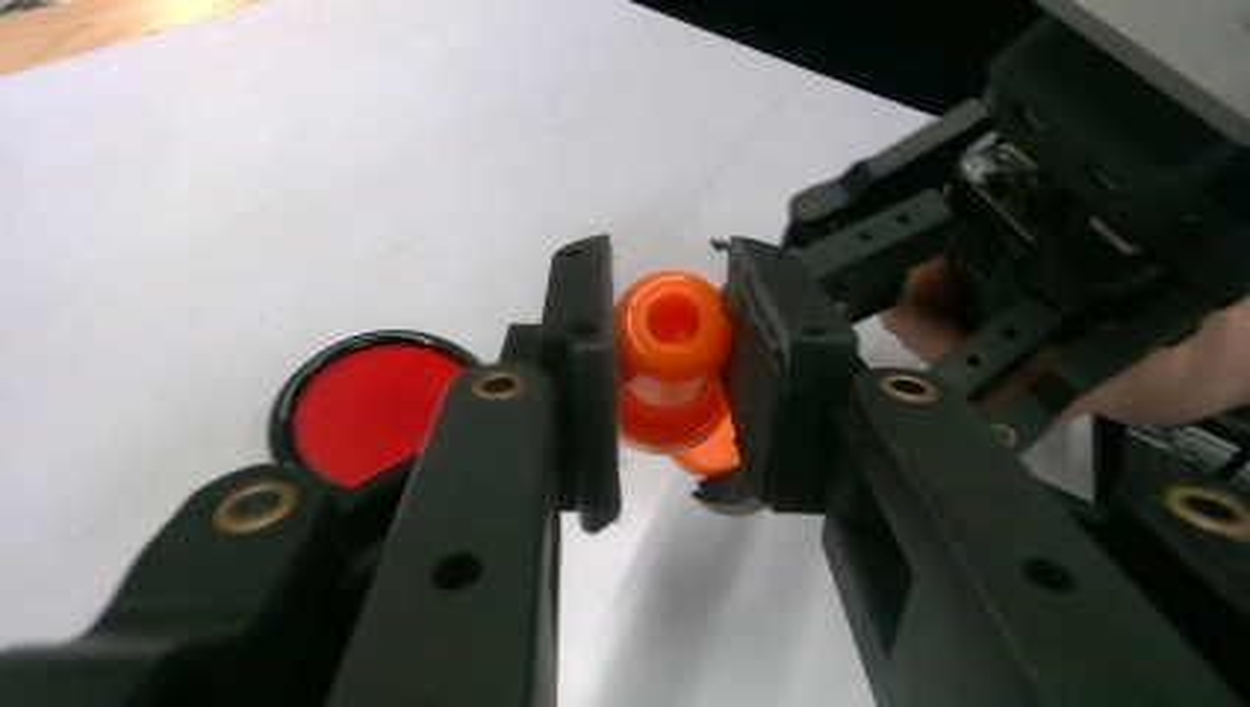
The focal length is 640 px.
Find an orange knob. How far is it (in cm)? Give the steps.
Position in the image: (673, 331)
Edge pixels: (673, 272), (673, 449)
Apparent size = 449 − 272 = 177 px
Physical size ≈ 3.0 cm
Distance = focal length × physical size ÷ apparent size = 640 × 3.0 ÷ 177 = 10.8 cm
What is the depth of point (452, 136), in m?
0.324
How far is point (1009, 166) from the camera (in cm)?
15.0
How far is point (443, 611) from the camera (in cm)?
4.8
